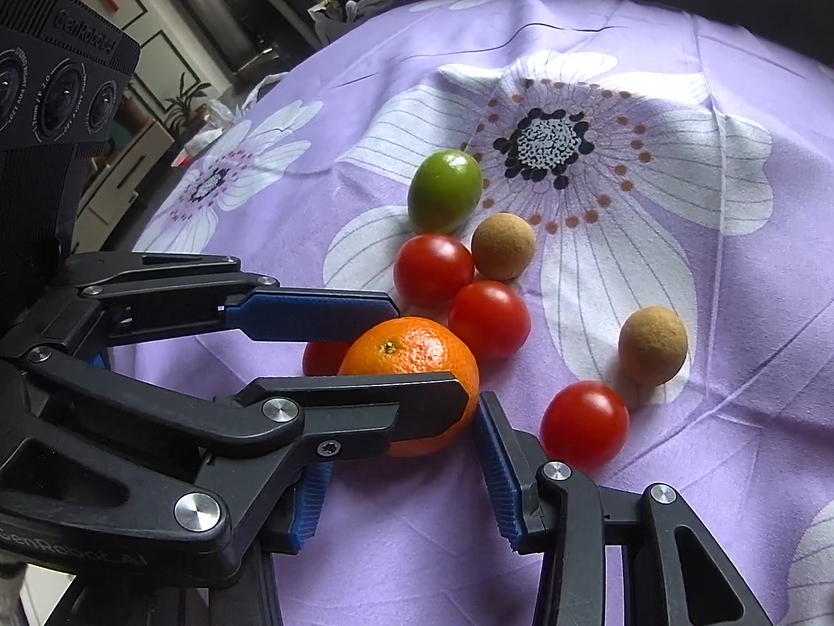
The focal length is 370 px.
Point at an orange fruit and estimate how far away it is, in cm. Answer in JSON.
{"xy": [408, 344], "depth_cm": 10.6}
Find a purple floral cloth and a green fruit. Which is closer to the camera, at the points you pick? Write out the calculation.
Purple floral cloth: pixel (688, 165), depth ≈ 12.0 cm
Green fruit: pixel (448, 181), depth ≈ 15.7 cm
Comparison: 12.0 < 15.7
Answer: purple floral cloth
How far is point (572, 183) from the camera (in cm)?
15.3
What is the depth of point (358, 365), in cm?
10.4
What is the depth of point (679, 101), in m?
0.129
